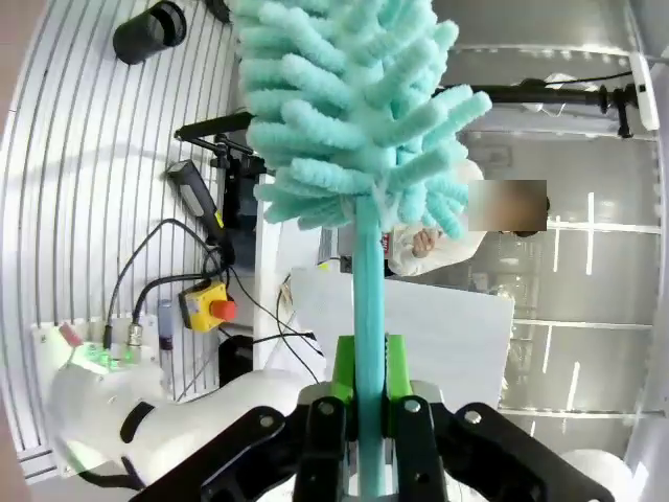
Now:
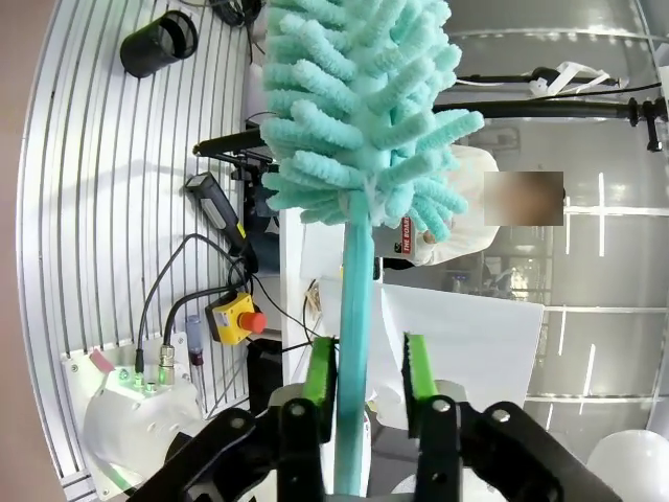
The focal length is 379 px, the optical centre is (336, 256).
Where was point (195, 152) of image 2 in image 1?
[176, 136]
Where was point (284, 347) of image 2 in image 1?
[255, 339]
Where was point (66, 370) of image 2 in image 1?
[35, 341]
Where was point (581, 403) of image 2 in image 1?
[564, 417]
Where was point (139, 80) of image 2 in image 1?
[129, 66]
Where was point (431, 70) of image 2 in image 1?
moved
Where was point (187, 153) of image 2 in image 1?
[170, 139]
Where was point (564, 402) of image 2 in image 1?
[546, 416]
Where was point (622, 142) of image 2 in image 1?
[613, 162]
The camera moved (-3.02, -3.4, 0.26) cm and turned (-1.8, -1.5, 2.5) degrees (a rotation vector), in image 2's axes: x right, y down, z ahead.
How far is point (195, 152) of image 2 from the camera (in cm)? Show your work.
Match in image 1: (176, 136)
Lens distortion: too large to triangulate
Depth ≈ 52.2 cm
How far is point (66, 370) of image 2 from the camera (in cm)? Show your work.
Match in image 1: (35, 341)
Lens distortion: too large to triangulate
Depth ≈ 40.7 cm
